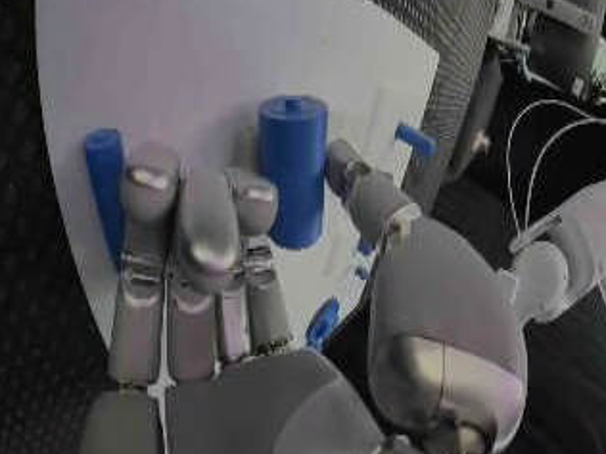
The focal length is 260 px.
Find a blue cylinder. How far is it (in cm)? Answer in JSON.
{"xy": [292, 131], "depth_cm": 11.6}
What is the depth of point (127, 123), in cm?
8.9
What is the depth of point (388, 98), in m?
0.23
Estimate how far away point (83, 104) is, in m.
0.07
